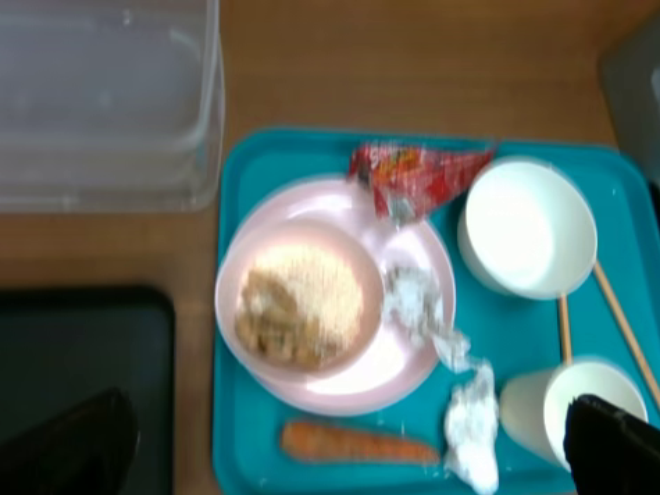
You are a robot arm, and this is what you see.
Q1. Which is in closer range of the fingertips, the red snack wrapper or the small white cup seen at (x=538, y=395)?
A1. Pretty sure it's the small white cup.

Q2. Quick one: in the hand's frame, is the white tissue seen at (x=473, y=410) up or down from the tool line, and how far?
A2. For the arm to point straight at the white tissue seen at (x=473, y=410), its up/down shift in the gripper's frame is 0.193 m down.

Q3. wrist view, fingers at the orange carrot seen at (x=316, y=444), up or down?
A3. Down, toward the orange carrot seen at (x=316, y=444).

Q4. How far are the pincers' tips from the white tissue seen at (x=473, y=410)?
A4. 0.287 m.

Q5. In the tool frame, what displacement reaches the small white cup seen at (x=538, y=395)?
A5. It's 0.128 m to the right, 0.152 m down and 0.163 m forward in the gripper's frame.

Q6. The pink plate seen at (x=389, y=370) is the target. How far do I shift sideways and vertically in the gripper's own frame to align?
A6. To line the gripper up with the pink plate seen at (x=389, y=370) in its own frame, it should move 0.029 m to the right and 0.169 m down.

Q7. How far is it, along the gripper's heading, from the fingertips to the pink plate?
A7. 0.209 m or so.

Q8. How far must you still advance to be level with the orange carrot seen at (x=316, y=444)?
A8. Looks like 0.153 m.

